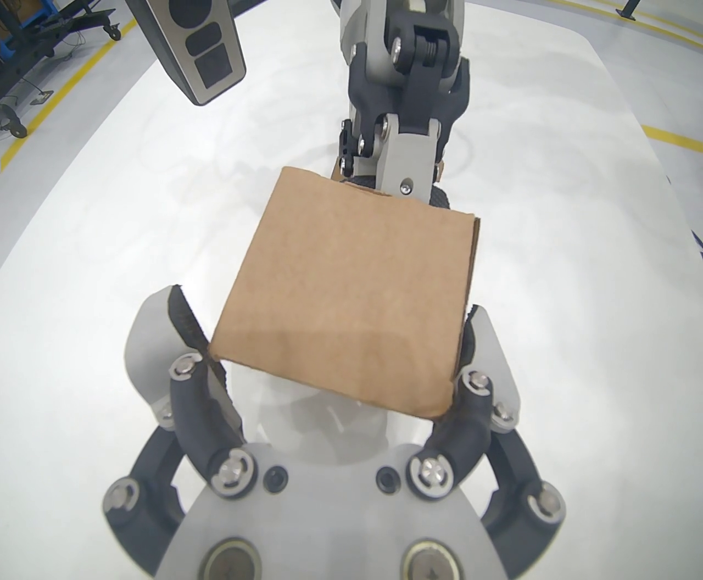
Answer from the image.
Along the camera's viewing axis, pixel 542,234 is 20.7 cm out.
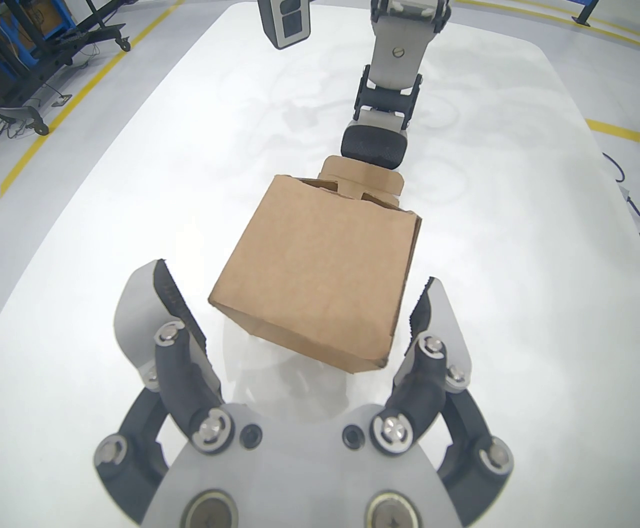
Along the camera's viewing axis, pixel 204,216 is 22.1 cm out.
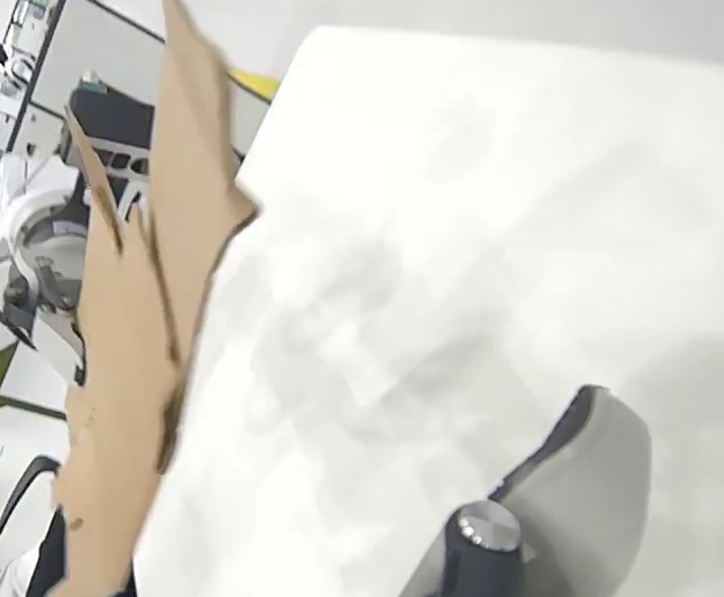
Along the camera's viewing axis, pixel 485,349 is 32.1 cm out.
